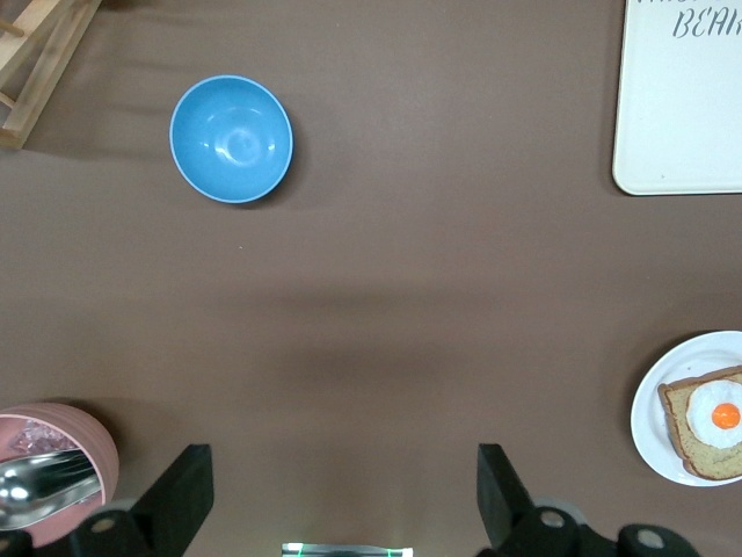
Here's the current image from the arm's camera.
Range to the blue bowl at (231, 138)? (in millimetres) 533 millimetres.
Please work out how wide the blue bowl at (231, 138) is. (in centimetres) 13.7 centimetres.
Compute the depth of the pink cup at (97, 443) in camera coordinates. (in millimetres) 561 millimetres.
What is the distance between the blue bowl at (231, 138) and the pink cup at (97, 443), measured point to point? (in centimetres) 41.6 centimetres.
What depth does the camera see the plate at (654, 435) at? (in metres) 0.604 metres.
